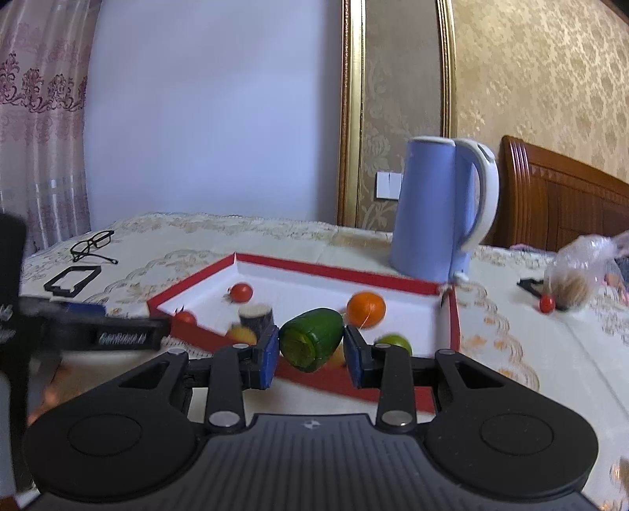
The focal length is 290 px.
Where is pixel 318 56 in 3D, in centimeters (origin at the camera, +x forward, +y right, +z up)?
(88.9, 3.0, 75.3)

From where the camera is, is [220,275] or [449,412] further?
[220,275]

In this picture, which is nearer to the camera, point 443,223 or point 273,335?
point 273,335

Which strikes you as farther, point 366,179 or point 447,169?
point 366,179

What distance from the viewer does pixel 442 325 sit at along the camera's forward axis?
0.304m

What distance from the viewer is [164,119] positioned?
100.2cm

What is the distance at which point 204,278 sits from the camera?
0.381 meters

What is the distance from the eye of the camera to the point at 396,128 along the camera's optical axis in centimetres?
88.4

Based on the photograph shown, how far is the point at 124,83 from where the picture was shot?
94.2cm

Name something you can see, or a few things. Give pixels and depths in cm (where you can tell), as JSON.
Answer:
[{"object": "plastic bag", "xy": [577, 271]}, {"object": "small red fruit", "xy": [547, 303], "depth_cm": 32.8}]

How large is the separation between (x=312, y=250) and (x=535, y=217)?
0.891 metres

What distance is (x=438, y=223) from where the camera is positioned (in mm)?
418

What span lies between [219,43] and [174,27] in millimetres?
262

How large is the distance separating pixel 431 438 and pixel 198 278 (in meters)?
0.367

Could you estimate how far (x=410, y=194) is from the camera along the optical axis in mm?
445

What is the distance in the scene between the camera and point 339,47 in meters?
0.867

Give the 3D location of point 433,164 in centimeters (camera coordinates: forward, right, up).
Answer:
(40.2, 18.8, 14.8)

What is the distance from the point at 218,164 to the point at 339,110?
49.4 centimetres
